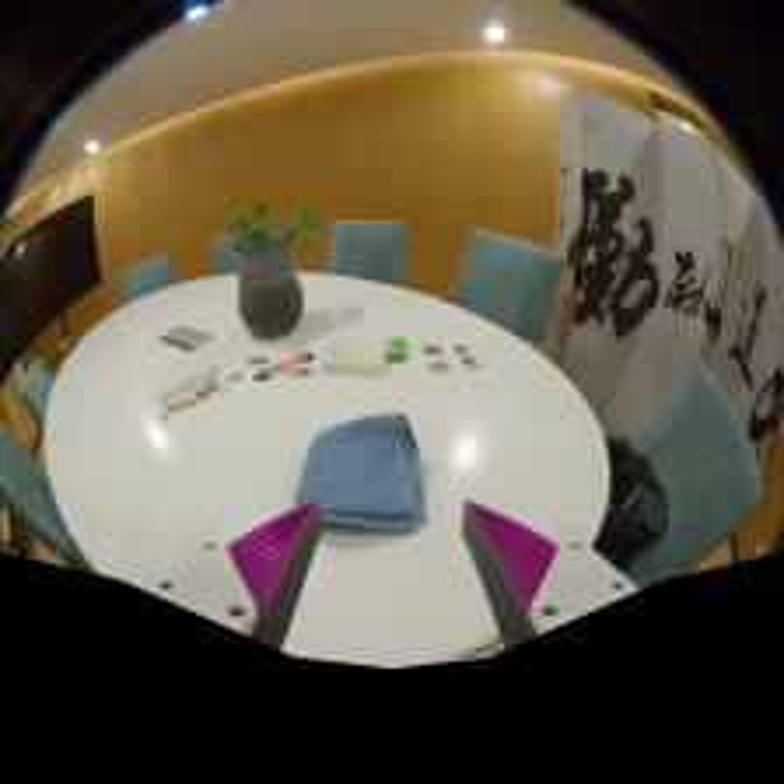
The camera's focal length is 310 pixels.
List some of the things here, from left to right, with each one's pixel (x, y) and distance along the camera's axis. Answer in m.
gray notebook: [183, 337]; 0.906 m
teal chair: [222, 257]; 1.731 m
dark gray vase: [271, 295]; 0.770 m
green potted plant: [271, 299]; 0.773 m
folded blue cloth: [362, 474]; 0.434 m
teal chair: [372, 250]; 1.603 m
green box: [397, 348]; 0.768 m
teal chair: [509, 281]; 1.192 m
black plastic bag: [635, 516]; 0.432 m

